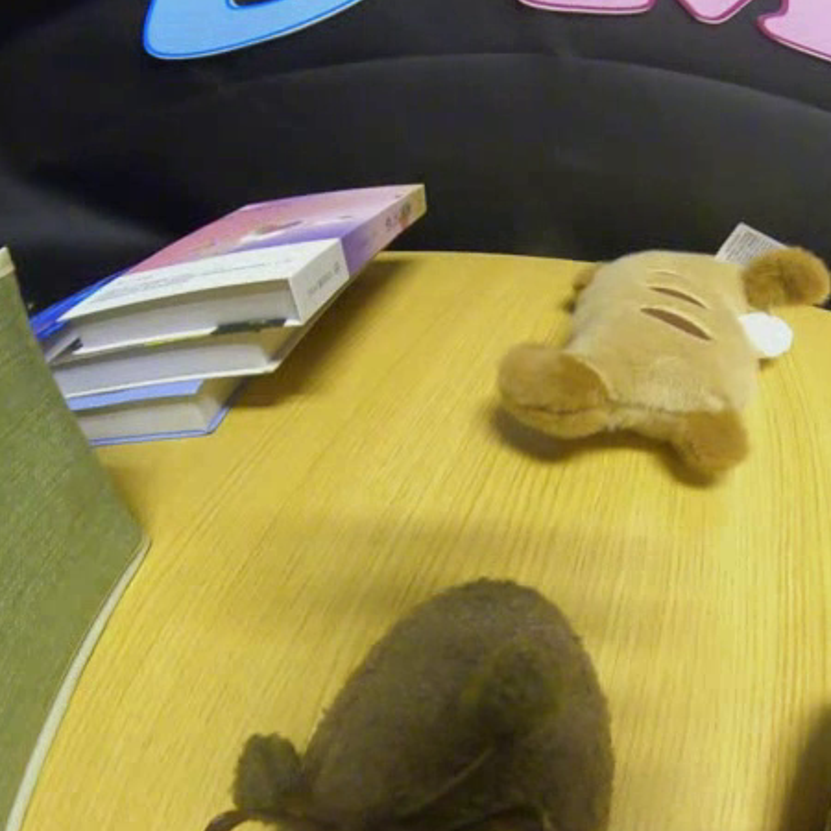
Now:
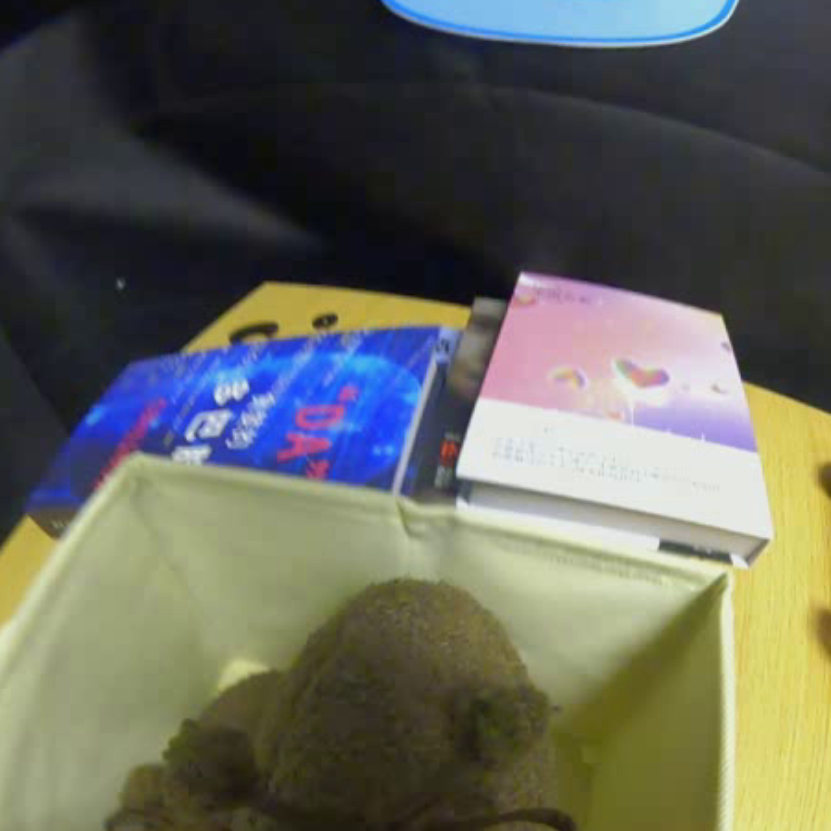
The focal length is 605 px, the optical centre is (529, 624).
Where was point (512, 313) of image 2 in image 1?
[214, 225]
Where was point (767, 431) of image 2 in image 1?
[522, 278]
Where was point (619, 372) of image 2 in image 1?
[254, 231]
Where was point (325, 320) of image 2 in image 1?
hidden
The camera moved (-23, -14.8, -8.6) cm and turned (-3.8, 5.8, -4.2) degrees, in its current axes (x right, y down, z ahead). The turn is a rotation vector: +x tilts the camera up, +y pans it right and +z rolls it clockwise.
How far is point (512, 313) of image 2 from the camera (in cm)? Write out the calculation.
Same point in image 1: (214, 225)
Lens distortion: too large to triangulate
Depth by eye ≈ 34.5 cm
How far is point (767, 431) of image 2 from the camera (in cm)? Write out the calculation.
Same point in image 1: (522, 278)
Lens distortion: too large to triangulate
Depth by eye ≈ 46.6 cm
